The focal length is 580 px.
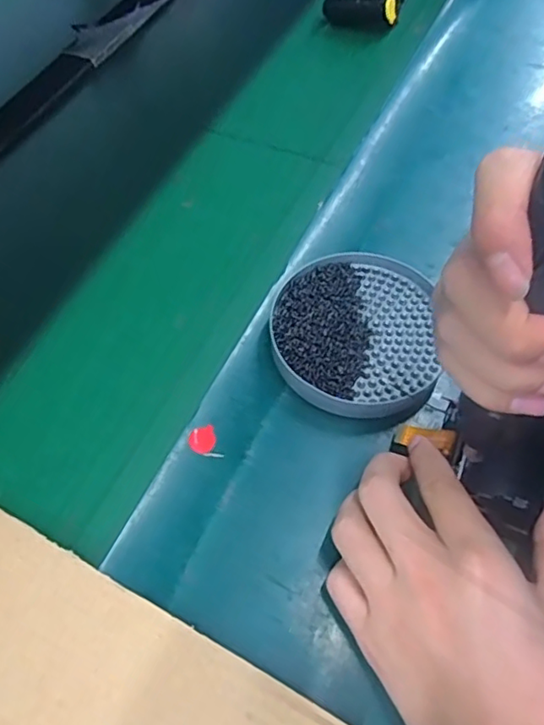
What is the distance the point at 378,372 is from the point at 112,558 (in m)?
0.19

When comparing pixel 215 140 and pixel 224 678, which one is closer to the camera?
pixel 224 678

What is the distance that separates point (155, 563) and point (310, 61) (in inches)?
20.17

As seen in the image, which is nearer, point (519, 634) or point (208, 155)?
point (519, 634)

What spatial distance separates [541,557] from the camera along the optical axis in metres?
0.28

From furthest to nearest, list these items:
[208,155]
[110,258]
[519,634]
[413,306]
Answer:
1. [208,155]
2. [110,258]
3. [413,306]
4. [519,634]

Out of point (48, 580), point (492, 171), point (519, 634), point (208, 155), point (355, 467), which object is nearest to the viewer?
point (492, 171)

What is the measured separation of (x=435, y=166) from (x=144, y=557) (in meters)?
0.37

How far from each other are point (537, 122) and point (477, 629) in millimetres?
425

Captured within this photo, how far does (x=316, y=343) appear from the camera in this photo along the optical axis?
36.5 cm

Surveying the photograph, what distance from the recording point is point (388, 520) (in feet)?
0.91

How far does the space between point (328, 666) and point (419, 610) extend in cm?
6.4

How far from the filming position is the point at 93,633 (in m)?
0.29

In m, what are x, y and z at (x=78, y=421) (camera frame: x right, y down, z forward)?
(-0.130, 0.039, 0.381)

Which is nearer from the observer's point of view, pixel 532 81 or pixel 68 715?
pixel 68 715

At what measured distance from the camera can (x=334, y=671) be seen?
28.8 centimetres

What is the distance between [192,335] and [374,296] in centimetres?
13.1

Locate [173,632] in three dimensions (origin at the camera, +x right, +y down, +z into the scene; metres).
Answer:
(-0.049, 0.135, 0.289)

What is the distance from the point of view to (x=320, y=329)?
369mm

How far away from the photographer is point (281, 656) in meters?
0.29

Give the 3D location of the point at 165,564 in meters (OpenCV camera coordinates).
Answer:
(-0.058, 0.110, 0.315)

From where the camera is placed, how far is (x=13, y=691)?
0.28m

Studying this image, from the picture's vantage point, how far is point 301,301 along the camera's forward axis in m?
0.38
